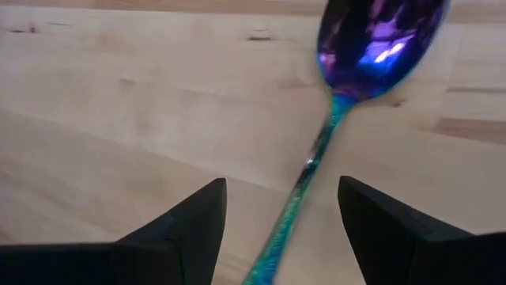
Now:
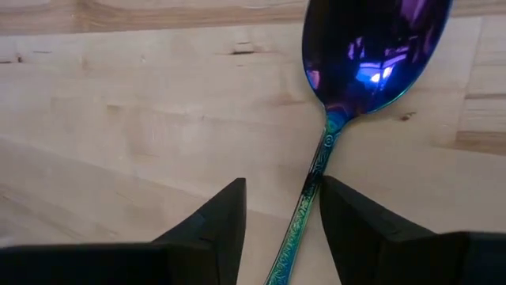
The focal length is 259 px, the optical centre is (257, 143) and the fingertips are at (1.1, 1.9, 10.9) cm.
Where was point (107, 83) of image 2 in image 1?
[122, 58]
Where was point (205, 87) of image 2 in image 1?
[220, 68]
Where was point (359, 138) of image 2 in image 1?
[358, 120]
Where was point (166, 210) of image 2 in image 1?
[170, 184]
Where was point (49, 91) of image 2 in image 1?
[59, 62]
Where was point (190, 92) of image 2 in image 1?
[204, 72]
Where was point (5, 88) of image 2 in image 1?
[13, 55]
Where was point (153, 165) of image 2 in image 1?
[160, 139]
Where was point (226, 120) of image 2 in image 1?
[236, 100]
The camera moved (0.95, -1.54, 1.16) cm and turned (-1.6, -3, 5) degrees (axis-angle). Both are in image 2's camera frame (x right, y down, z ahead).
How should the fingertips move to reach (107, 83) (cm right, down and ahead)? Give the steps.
Match in image 1: (122, 58)
Lens distortion: small
With the camera's turn undone = (122, 58) rotated by (1.6, 3, -5) degrees = (131, 64)
Shift in x = 131 - 107 = 24 px
Pixels from centre = 131 - 257 = -126 px
Depth = (focal length * move right - pixels from centre * move ahead) / shift = (259 * 0.95 - (-126) * 1.16) / 24 = (246.05 - (-146.16)) / 24 = 392.21 / 24 = 16.3 cm
Right of the camera ≈ -9.6 cm
Down from the camera ≈ -3.8 cm
Offset = (right, down, depth) - fingertips = (-9.6, -3.8, 16.3) - (1.1, 1.9, 10.9) = (-10.7, -5.7, 5.4) cm
Between the fingers? no
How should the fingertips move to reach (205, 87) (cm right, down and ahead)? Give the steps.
Match in image 1: (220, 68)
Lens distortion: small
With the camera's turn undone = (220, 68) rotated by (1.6, 3, -5) degrees = (227, 64)
Shift in y = 64 - 87 = -23 px
Pixels from centre = 64 - 143 = -79 px
Depth = (focal length * move down - pixels from centre * move ahead) / shift = (259 * (-1.54) - (-79) * 1.16) / (-23) = (-398.86 - (-91.64)) / (-23) = -307.22 / (-23) = 13.4 cm
Right of the camera = (x - centre x) * depth / focal length = (205 - 257) * 13.4 / 259 = -2.7 cm
Down from the camera = (y - centre y) * depth / focal length = (87 - 143) * 13.4 / 259 = -2.9 cm
Offset = (right, down, depth) - fingertips = (-2.7, -2.9, 13.4) - (1.1, 1.9, 10.9) = (-3.8, -4.8, 2.5) cm
Between the fingers? no
